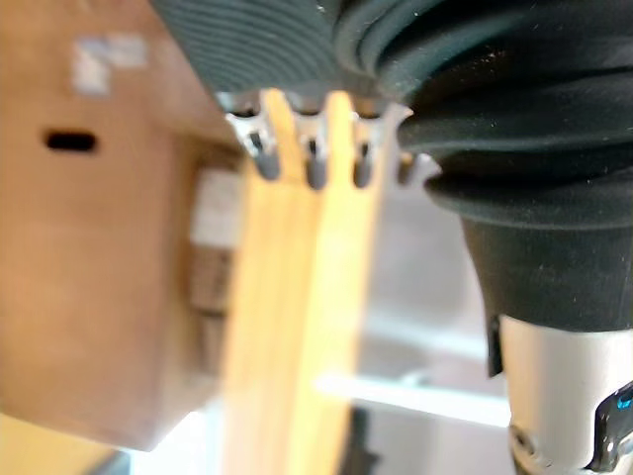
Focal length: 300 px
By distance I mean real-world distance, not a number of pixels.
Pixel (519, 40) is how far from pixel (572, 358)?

7.3 centimetres

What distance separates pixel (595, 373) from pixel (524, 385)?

1.8 centimetres

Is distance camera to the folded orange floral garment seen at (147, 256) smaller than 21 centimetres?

Not in view

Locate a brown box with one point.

(99, 248)

